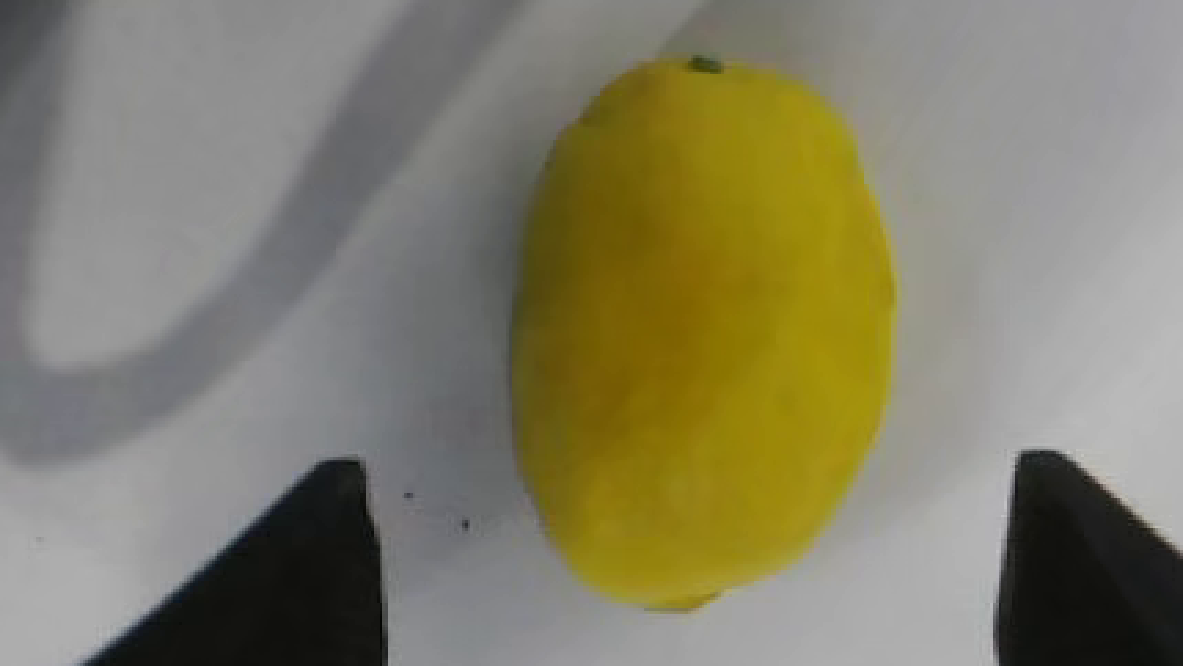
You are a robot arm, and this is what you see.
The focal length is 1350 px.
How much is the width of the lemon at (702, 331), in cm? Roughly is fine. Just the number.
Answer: 5
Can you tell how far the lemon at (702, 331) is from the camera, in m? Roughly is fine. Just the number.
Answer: 0.16
